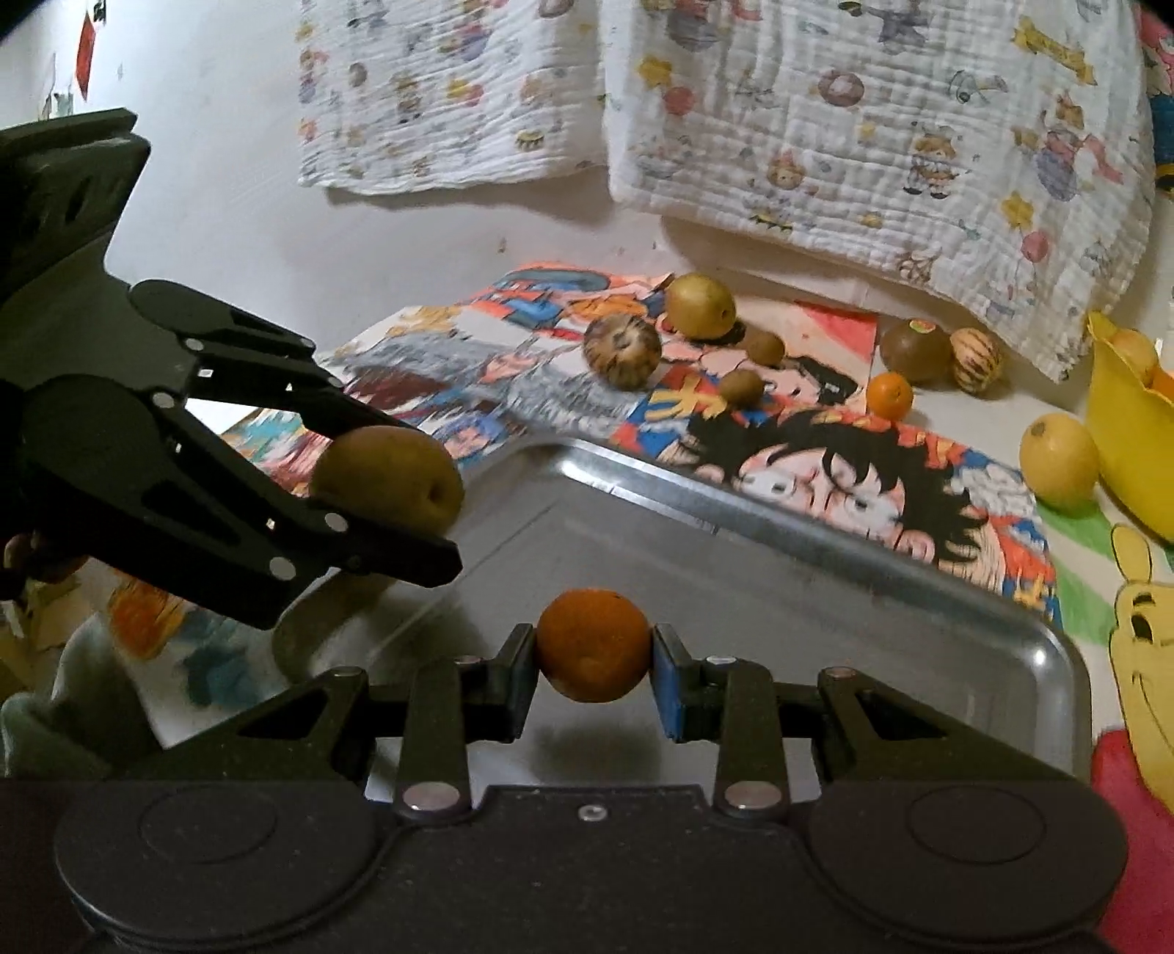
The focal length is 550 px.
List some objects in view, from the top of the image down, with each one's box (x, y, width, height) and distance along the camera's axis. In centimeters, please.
- small brown kiwi: [880, 319, 73, 65]; 35.3 cm
- small brown kiwi: [742, 325, 45, 43]; 37.9 cm
- small brown kiwi: [718, 368, 47, 41]; 33.1 cm
- metal tray: [315, 437, 776, 353]; 21.8 cm

